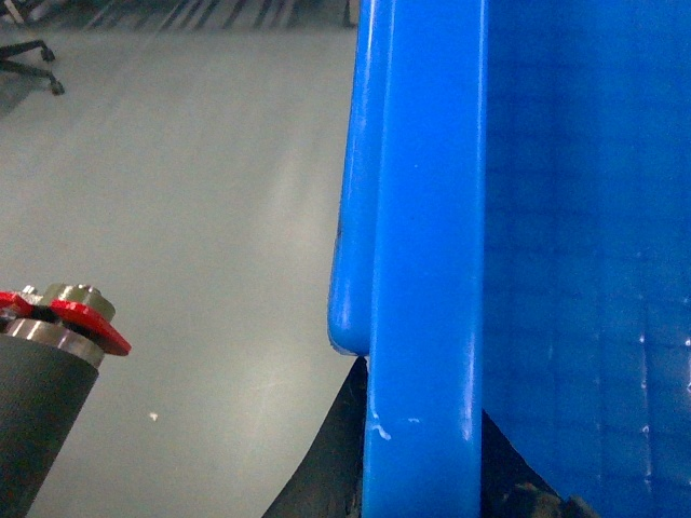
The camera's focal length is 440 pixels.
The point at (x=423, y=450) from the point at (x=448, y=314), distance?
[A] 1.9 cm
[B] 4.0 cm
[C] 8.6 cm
A
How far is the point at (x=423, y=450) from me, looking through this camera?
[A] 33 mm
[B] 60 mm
B
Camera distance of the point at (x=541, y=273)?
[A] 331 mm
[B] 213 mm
B
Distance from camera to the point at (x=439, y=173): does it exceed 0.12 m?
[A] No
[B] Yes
A
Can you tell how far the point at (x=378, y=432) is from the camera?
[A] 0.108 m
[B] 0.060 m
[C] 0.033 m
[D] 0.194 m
B
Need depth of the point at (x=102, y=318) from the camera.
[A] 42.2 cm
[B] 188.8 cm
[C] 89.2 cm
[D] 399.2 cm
A
